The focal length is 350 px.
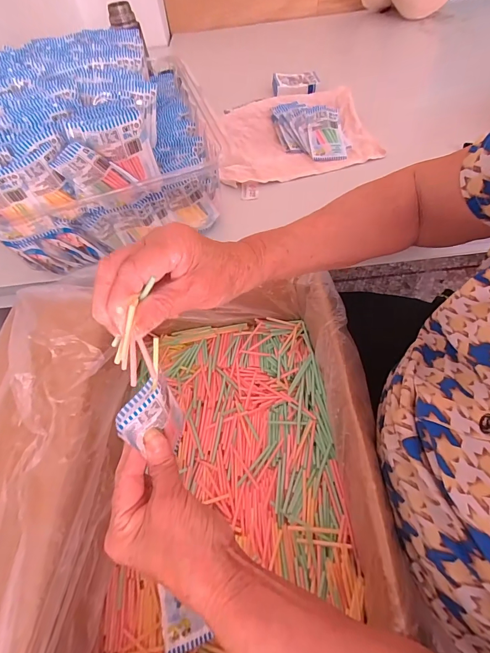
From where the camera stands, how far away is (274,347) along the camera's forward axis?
0.52 metres

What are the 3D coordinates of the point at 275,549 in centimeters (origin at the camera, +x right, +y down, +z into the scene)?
(3.2, 23.0, 41.4)

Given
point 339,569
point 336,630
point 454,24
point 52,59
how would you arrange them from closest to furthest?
point 336,630 < point 339,569 < point 52,59 < point 454,24

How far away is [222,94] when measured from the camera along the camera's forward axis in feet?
4.27

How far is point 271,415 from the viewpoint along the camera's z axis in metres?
0.48

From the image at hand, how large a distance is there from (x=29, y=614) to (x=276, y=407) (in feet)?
0.97

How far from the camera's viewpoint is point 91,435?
35.2 centimetres

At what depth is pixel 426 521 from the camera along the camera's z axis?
0.950ft

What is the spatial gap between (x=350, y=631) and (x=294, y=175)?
56.3 cm

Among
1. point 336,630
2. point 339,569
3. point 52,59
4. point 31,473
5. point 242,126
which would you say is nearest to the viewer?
point 336,630

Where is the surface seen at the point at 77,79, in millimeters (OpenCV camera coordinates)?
(-235, -347, 432)

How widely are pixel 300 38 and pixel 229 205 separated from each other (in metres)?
1.03

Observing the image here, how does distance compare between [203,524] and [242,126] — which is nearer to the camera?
[203,524]

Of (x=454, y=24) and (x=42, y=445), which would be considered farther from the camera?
(x=454, y=24)

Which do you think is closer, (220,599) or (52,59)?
(220,599)

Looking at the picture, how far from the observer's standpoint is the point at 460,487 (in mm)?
253

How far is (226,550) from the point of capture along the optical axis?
0.28 metres

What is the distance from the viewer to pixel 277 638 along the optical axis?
0.814 ft

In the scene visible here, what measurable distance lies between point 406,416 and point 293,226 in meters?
0.19

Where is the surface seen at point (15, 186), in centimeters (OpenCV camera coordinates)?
(-25.4, -15.7, 35.9)

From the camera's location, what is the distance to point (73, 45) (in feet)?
1.71

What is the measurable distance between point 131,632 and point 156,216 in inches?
18.02

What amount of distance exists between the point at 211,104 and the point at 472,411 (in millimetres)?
1475
